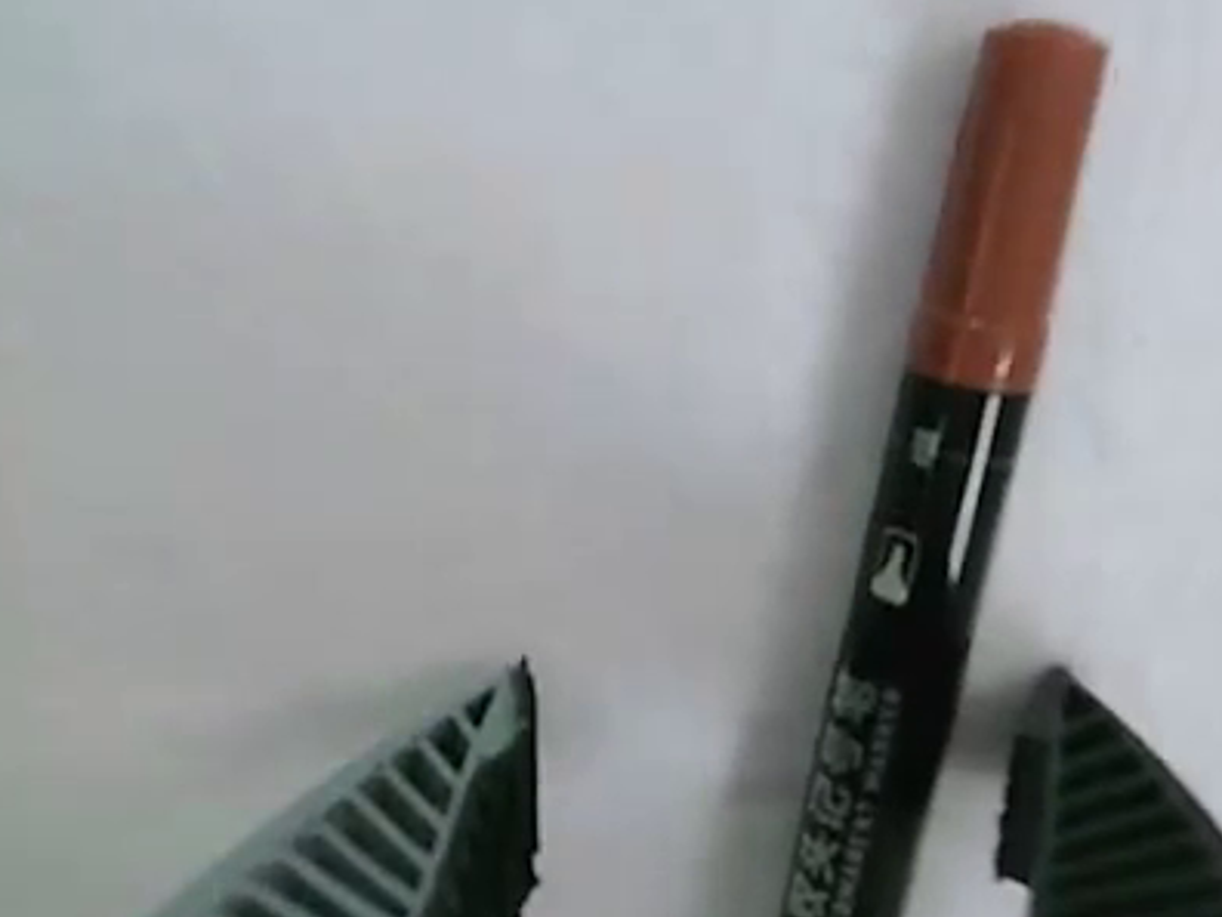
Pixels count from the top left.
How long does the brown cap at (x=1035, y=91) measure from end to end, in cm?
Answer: Roughly 2.9 cm at its longest.
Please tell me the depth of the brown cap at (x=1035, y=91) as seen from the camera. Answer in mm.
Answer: I'd estimate 111 mm.
